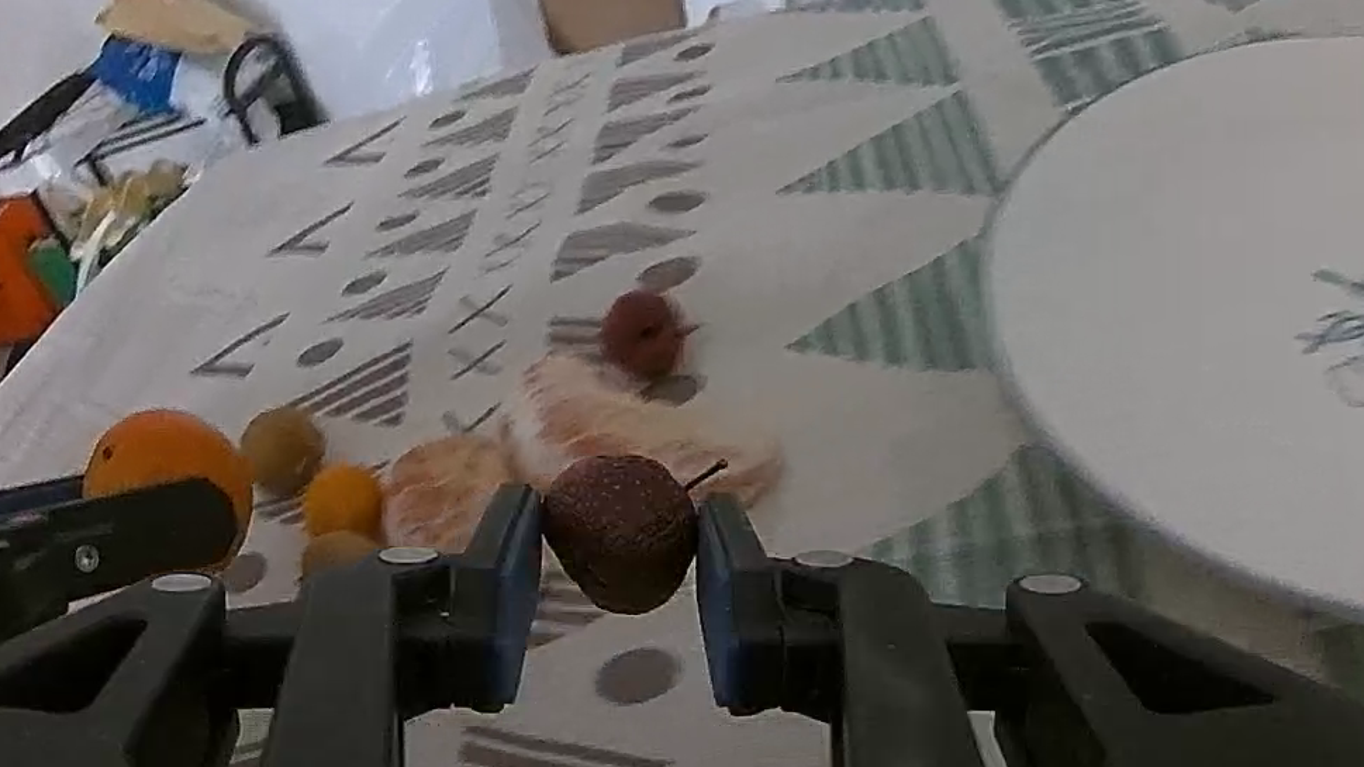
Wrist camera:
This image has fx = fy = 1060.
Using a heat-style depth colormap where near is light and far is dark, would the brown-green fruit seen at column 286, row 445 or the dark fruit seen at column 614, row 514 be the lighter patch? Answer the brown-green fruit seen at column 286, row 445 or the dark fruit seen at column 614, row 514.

the dark fruit

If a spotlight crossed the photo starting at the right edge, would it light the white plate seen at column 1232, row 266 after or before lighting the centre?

before

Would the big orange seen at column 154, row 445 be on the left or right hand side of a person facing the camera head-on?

right

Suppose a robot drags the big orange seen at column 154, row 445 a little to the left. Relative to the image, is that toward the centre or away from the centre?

away from the centre

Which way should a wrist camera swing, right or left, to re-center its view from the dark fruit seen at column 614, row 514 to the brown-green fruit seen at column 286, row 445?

left

